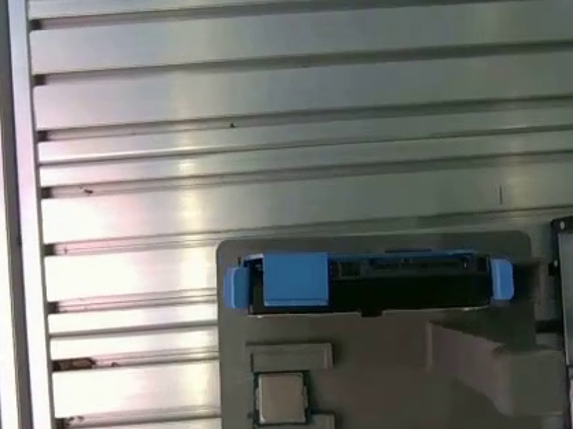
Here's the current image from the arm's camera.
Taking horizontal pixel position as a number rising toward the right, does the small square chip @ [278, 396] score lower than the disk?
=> yes
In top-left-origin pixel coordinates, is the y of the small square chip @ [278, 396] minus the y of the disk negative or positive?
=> positive
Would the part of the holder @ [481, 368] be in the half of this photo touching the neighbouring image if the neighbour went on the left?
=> no
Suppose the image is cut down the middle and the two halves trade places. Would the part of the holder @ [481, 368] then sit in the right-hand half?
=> no
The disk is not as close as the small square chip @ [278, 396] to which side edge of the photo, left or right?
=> left
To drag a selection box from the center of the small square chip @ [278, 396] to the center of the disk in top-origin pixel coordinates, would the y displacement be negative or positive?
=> negative
